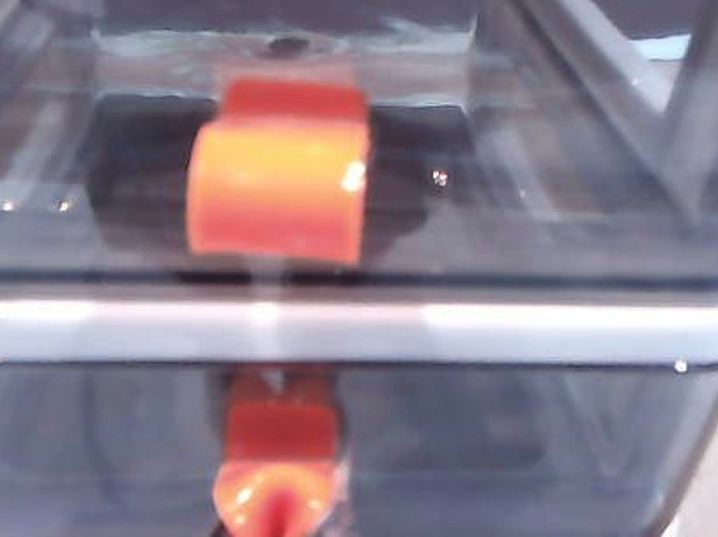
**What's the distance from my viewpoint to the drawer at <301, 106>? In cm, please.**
8.9

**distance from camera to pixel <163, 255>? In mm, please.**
107

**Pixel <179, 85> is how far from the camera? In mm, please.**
95

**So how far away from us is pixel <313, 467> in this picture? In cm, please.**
10.6

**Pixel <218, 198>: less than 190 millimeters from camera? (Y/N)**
Y.

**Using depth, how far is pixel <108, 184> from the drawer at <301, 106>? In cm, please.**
2.9

